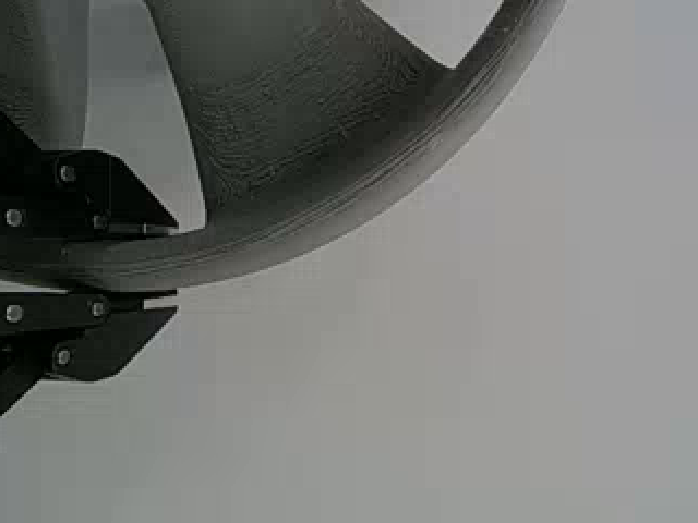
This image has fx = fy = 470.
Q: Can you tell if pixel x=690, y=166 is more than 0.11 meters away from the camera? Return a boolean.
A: True
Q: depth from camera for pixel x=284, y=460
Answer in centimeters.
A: 25.6 centimeters
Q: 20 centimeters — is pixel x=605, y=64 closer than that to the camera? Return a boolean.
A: False
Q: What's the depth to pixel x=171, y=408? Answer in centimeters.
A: 26.0 centimeters
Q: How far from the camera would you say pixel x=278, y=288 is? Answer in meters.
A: 0.260 meters
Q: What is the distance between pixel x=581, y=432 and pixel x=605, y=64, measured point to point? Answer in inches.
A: 8.0 inches
